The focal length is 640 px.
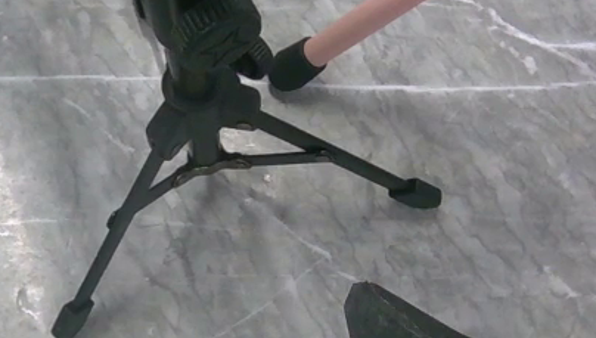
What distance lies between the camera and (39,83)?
31.4 cm

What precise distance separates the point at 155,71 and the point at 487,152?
16.3 centimetres

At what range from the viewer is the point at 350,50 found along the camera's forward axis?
0.329 m

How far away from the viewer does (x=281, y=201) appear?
0.992 feet

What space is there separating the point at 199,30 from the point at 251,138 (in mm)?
149

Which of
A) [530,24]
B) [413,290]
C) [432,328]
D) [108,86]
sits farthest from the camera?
[530,24]

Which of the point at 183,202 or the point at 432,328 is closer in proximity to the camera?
the point at 432,328

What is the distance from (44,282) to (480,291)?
197mm

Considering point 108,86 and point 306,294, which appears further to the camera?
point 108,86

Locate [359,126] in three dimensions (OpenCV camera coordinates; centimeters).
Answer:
(2.7, -2.0, 31.7)

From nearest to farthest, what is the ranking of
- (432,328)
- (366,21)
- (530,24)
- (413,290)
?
(432,328) → (366,21) → (413,290) → (530,24)

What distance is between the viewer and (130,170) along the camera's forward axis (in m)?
0.302

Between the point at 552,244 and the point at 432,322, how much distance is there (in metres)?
0.202

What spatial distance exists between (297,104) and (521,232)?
0.117 metres

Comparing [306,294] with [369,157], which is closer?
[306,294]

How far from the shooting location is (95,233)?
29.1 cm

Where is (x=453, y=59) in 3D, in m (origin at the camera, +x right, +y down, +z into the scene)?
(0.073, -0.052, 0.331)

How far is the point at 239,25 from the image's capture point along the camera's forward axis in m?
0.168

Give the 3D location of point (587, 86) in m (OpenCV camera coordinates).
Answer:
(0.133, -0.037, 0.330)

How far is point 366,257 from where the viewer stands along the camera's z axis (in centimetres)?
29.7

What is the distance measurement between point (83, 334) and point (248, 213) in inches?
3.72

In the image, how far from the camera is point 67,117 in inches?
12.16

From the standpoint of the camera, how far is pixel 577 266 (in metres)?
0.302
